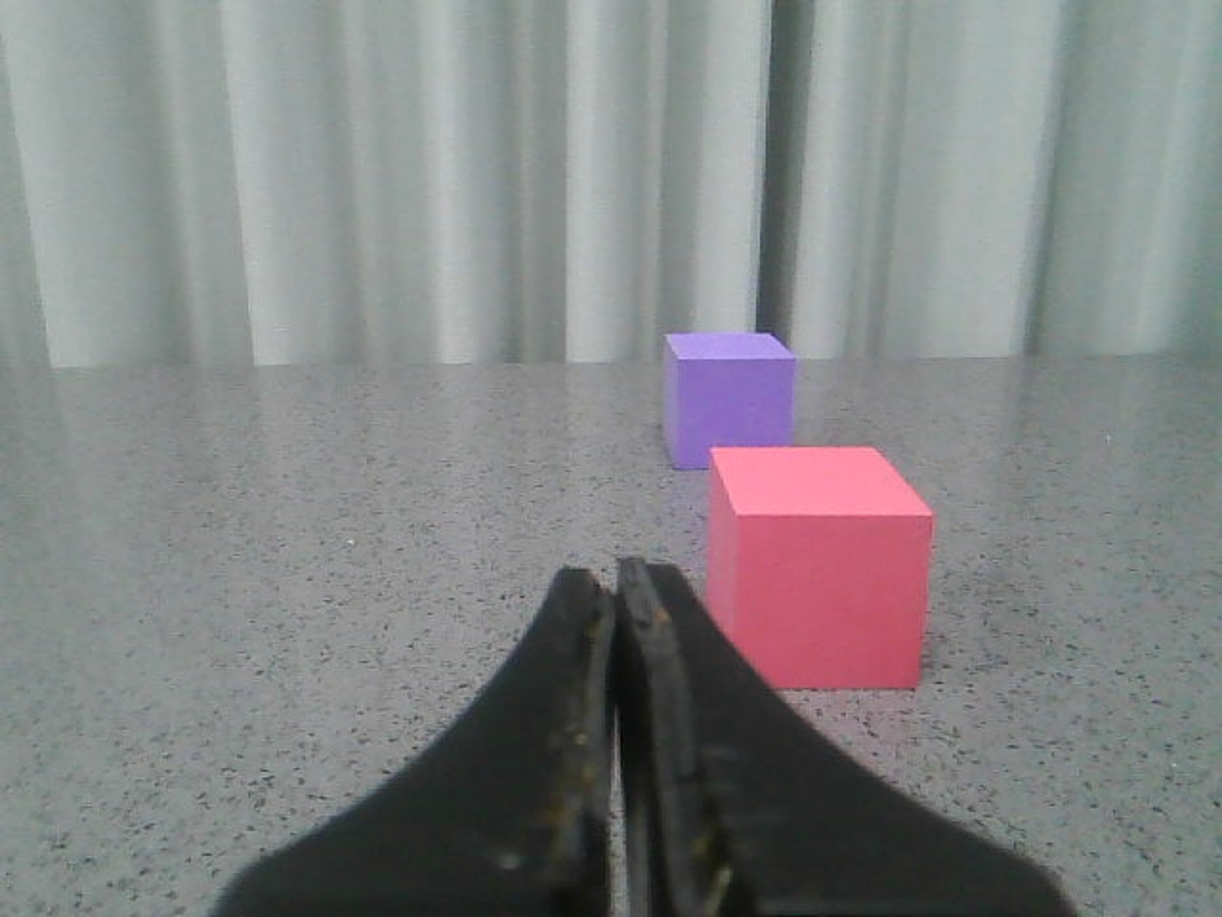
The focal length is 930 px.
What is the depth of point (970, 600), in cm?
36.0
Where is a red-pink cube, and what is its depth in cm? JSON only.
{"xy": [821, 535], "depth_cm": 28.5}
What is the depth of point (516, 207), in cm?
70.7
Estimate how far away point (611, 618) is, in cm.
11.2
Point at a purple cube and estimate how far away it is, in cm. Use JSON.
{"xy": [728, 381], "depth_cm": 47.8}
